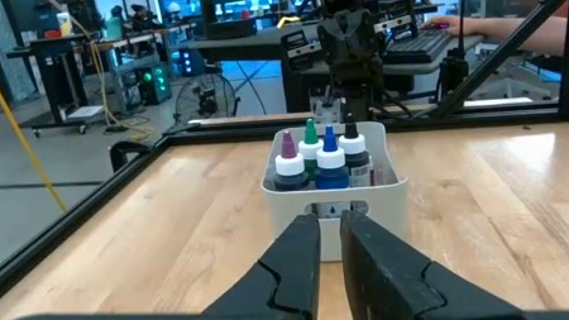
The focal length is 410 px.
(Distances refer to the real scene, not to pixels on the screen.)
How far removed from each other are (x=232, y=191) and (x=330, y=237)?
23.5cm

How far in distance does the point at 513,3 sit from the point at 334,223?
12.240 ft

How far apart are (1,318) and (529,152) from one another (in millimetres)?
678

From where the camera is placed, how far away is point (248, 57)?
4.078 feet

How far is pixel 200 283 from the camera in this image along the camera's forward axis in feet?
1.30

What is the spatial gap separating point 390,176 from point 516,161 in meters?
0.24

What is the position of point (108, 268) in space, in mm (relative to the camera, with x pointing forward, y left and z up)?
(438, 188, -116)

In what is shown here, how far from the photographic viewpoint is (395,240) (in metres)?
0.09

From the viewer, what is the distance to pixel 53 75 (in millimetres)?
3909

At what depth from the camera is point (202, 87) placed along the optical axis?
3623mm

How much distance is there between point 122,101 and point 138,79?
1.047 feet

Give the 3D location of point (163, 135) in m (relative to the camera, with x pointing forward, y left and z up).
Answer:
(0.811, 0.239, 0.048)

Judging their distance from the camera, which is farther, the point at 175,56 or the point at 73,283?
the point at 175,56

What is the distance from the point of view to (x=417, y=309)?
0.06m

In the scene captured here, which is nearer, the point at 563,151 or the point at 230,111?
the point at 563,151

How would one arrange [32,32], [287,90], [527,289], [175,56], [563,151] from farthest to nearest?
[175,56] → [32,32] → [287,90] → [563,151] → [527,289]

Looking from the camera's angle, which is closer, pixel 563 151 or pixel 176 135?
pixel 563 151

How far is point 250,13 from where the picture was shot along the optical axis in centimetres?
136.8

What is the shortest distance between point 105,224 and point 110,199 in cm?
7.9

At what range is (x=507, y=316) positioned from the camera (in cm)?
3.8

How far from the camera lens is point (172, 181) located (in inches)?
25.40

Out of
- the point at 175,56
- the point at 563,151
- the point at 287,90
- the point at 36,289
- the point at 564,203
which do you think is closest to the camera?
the point at 36,289

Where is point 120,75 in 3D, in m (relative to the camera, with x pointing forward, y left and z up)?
(4.197, 1.685, 0.873)
